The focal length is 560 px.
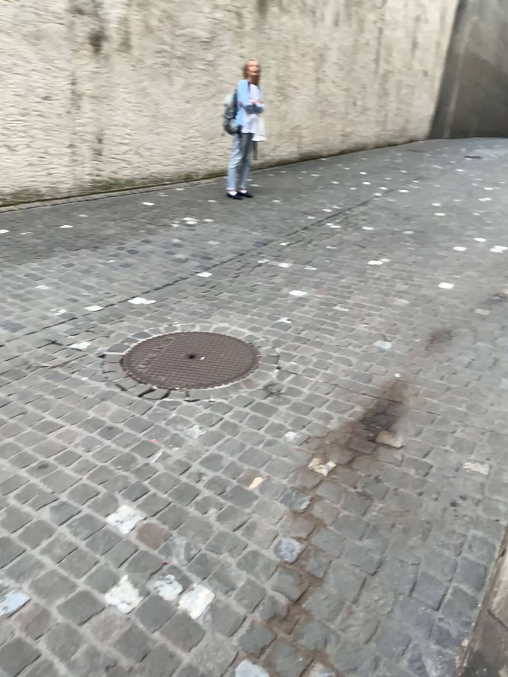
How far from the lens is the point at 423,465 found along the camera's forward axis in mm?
2215

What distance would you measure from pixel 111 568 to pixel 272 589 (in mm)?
483

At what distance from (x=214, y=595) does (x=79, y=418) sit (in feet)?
3.57

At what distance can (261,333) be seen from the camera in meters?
3.35

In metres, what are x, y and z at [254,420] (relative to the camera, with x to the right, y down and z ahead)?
(0.00, 0.40, 2.48)

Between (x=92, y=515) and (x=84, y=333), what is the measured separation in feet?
5.20

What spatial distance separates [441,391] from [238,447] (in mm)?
1102

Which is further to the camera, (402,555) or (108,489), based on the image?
(108,489)

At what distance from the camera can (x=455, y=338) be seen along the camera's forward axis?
10.9ft

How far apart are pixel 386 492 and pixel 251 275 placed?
2582 mm

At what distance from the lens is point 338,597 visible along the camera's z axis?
65.6 inches

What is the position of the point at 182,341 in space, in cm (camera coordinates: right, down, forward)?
(-40, 6, 319)

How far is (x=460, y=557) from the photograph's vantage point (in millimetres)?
1806

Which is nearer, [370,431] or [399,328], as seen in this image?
[370,431]

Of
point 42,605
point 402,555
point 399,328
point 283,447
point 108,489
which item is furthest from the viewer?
point 399,328

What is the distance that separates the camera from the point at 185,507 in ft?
6.38

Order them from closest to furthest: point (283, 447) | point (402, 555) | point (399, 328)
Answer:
point (402, 555) → point (283, 447) → point (399, 328)

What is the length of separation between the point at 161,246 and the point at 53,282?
123 centimetres

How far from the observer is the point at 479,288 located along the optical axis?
4180mm

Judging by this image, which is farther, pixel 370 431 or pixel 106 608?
pixel 370 431

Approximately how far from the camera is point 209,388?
2.72 meters

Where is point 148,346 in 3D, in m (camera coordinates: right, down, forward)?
(-0.58, 0.08, 3.09)

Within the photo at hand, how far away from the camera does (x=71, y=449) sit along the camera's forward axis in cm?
219
